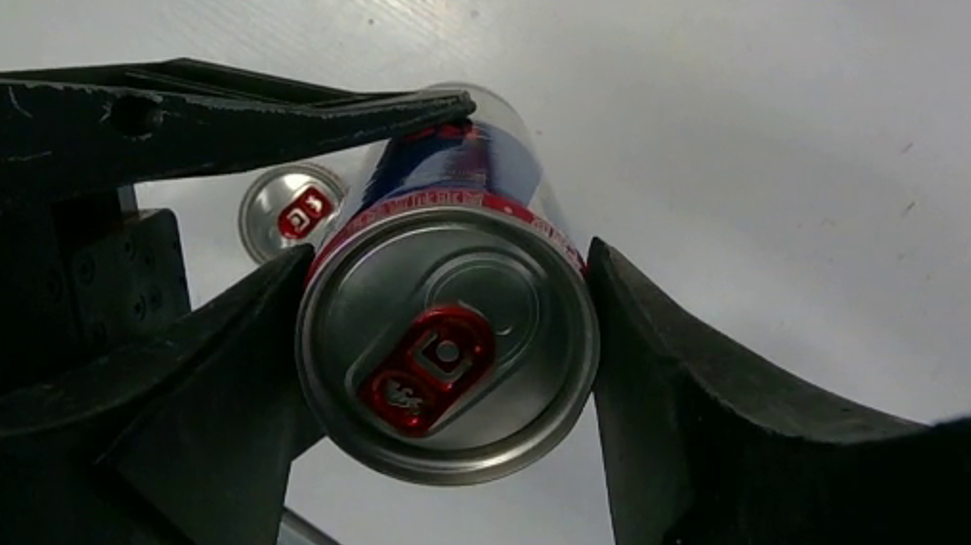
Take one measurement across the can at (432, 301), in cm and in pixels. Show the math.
Actual size ≈ 5.0 cm
Edges: (296, 360), (571, 243)
Apparent size = √((571 − 296)² + (360 − 243)²) = 299 px
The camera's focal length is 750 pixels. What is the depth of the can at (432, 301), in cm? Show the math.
Depth = focal length × actual size / apparent size = 750 × 5.0 / 299 = 12.5 cm
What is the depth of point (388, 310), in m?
0.124
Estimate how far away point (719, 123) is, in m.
0.454
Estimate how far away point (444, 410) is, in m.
0.125
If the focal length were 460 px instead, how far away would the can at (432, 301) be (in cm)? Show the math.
Depth = focal length × actual size / apparent size = 460 × 5.0 / 299 = 7.7 cm
